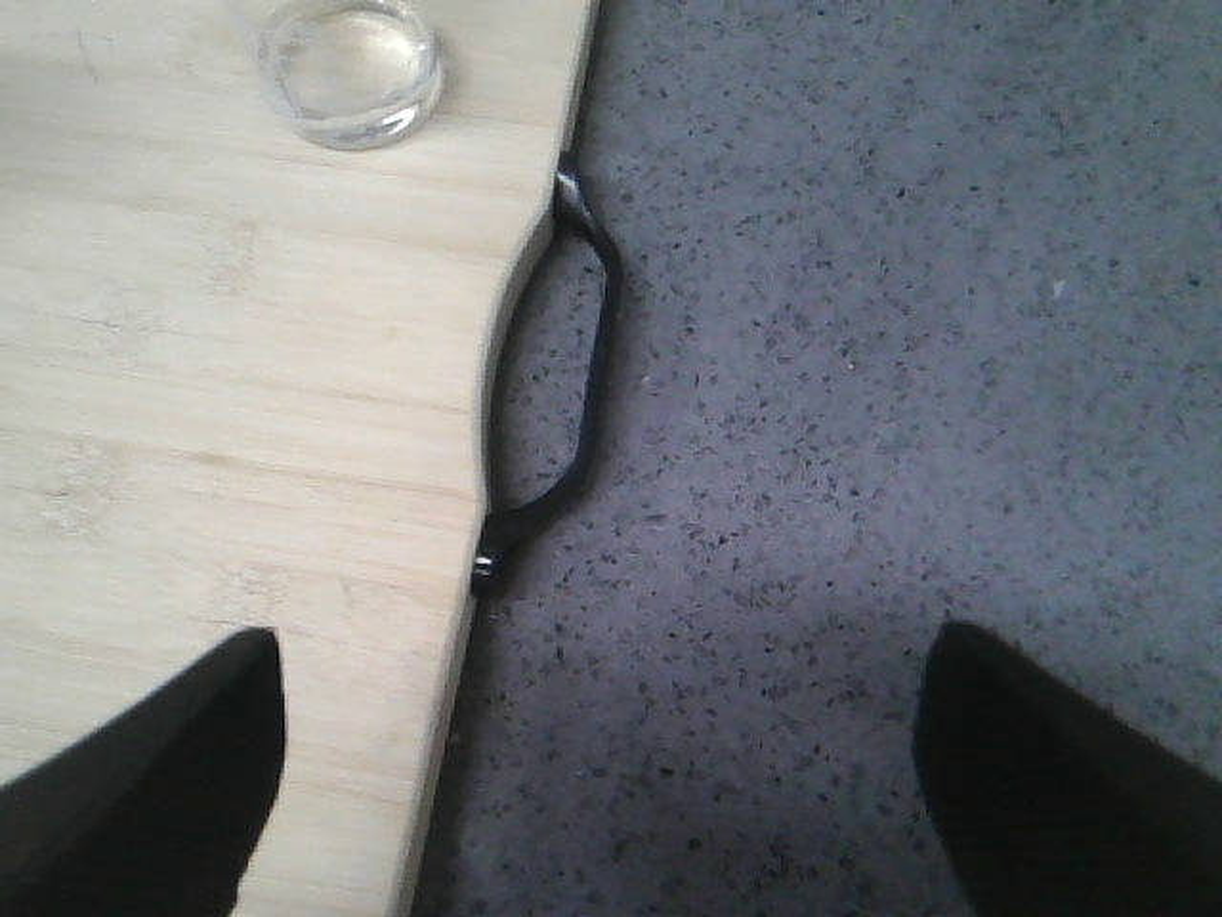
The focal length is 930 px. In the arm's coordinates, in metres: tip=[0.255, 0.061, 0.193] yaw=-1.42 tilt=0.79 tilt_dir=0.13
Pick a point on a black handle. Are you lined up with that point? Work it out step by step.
Black handle: pixel (510, 526)
Where the gripper would land if lowered vertically: (616, 759)
Error right in the image ≈ -0.020 m
Error up in the image ≈ 0.046 m
Image right, in the arm's axes = (cos(yaw), sin(yaw)) = (cos(-1.42), sin(-1.42)) = (0.150, -0.989)
Image up, in the arm's axes = (-sin(yaw), cos(yaw)) = (0.989, 0.150)
Move = error right · image right + error up · image up = -0.020 · (0.150, -0.989) + 0.046 · (0.989, 0.150) = (0.042, 0.027) m
Goal = tip + move = (0.255, 0.061) + (0.042, 0.027) = (0.297, 0.088) m
Length of the move = √(0.042² + 0.027²) = 0.050 m
Lined up (within 0.02 m)? 0.050 ≥ 0.02, so no
